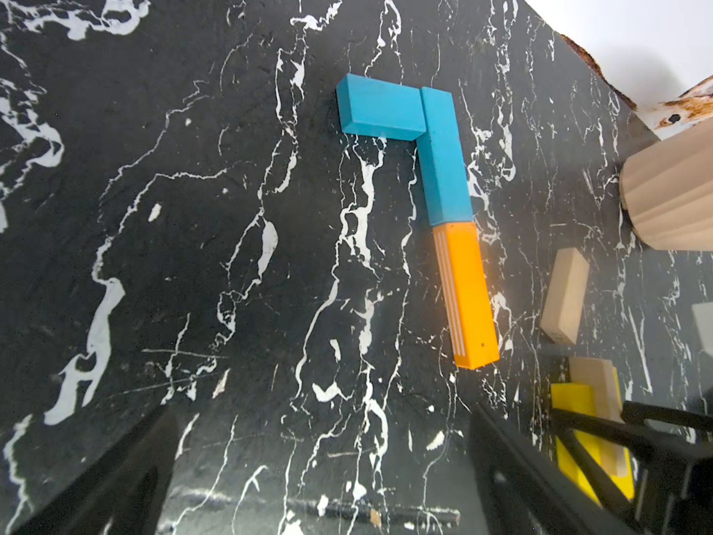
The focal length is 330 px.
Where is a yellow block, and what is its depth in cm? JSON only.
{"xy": [571, 396], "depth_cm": 24.4}
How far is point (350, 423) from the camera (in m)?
0.17
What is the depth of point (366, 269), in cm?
19.5
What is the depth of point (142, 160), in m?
0.15
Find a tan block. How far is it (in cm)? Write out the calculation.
Location: (562, 313)
Opposite edges: (556, 342), (574, 247)
Apparent span = sqrt((574 - 556)^2 + (342 - 247)^2) = 97 px
Real span ≈ 7.8 cm
Distance = focal length * real span / apparent span = 330 * 7.8 / 97 = 26.5 cm
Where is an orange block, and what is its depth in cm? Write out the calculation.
Location: (468, 306)
Opposite edges: (444, 298), (487, 291)
Apparent span = sqrt((487 - 444)^2 + (298 - 291)^2) = 44 px
Real span ≈ 3.0 cm
Distance = focal length * real span / apparent span = 330 * 3.0 / 44 = 22.5 cm
